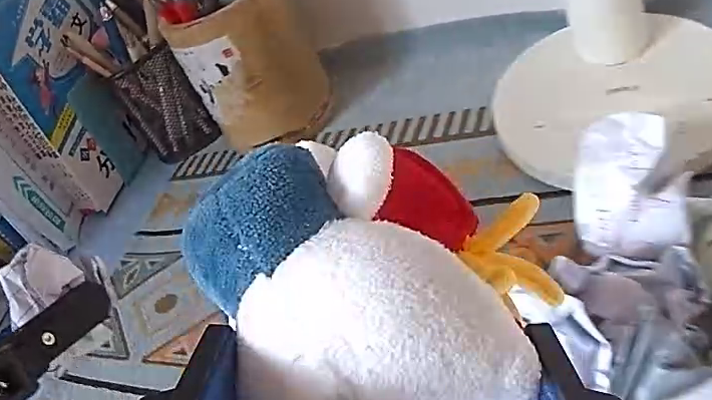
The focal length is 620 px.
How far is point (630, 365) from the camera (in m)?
0.178
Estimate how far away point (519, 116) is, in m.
0.356
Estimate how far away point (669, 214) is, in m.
0.229
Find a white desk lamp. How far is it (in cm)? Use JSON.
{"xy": [618, 55], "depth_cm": 35.1}
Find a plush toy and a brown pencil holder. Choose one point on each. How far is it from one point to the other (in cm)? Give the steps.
Plush toy: pixel (378, 354), depth ≈ 10.0 cm
Brown pencil holder: pixel (256, 69), depth ≈ 41.4 cm
Offset across the image ≈ 13.2 cm
Depth offset = 41.4 − 10.0 = 31.4 cm
Straight-line distance = √(offset across the image² + depth offset²) = √(13.2² + 31.4²) = 34.1 cm
